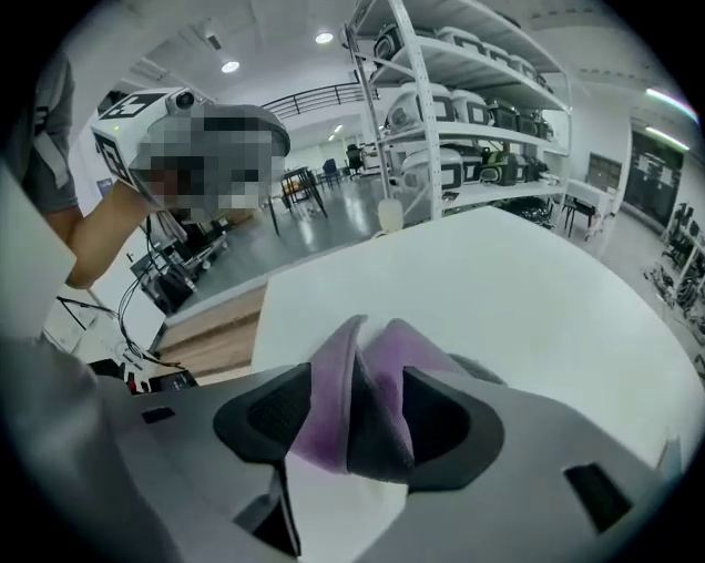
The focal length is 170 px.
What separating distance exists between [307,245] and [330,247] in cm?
31.0

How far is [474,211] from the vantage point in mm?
361

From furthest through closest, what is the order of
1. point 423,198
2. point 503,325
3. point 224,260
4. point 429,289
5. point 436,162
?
point 224,260, point 423,198, point 436,162, point 429,289, point 503,325

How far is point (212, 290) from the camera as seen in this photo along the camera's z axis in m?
1.464

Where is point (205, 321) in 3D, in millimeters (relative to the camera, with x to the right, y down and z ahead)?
(-1352, 367, 1225)

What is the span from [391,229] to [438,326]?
1.096 m

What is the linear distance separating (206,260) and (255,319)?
1742 millimetres

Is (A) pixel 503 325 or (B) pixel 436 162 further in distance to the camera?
(B) pixel 436 162

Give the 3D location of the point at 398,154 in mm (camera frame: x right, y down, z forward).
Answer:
(1511, -4204, 4673)

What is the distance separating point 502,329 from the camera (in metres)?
0.138

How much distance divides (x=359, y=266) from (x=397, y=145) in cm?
639.1

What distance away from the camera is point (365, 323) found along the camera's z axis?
0.195 metres

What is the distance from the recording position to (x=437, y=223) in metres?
0.348

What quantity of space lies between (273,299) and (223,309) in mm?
1469

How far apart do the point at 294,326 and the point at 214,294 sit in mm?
1776

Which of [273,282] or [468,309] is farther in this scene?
[273,282]

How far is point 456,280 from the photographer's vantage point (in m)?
0.208

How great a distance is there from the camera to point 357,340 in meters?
0.180

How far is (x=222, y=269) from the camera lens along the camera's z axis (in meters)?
1.801

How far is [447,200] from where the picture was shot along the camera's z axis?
727 mm

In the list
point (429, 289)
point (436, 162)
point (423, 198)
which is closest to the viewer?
point (429, 289)

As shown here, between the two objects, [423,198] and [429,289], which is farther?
[423,198]

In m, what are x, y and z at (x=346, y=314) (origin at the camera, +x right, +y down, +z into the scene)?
(-0.008, 0.043, 0.214)
